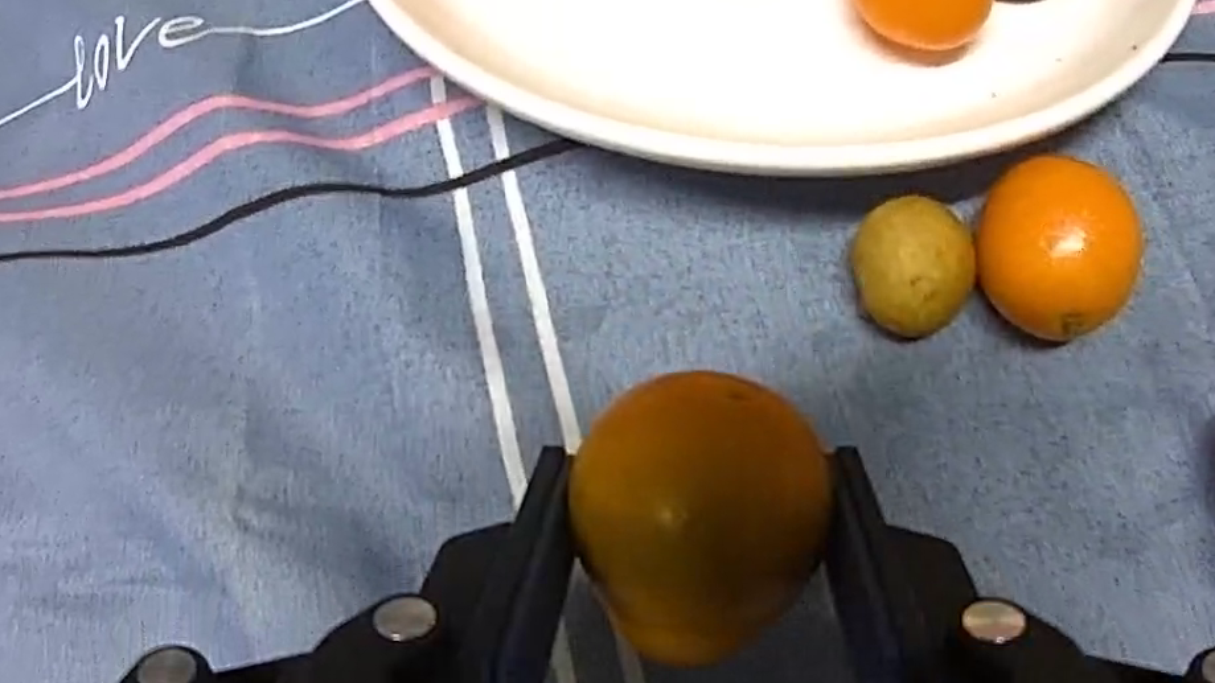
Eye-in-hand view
Horizontal move in the image needed to bring the small yellow-green fruit at (912, 264) to the dull orange at (702, 509): left.
Given the location of the bright orange at (1062, 250), the move that brings the small yellow-green fruit at (912, 264) there in camera terms is 1.1 inches right, 0.1 inches up and 0.4 inches back.
The bright orange at (1062, 250) is the target; the vertical direction the dull orange at (702, 509) needs to travel in the image is up.
the depth move for the bright orange at (1062, 250) to reach the dull orange at (702, 509), relative to the camera, is closer
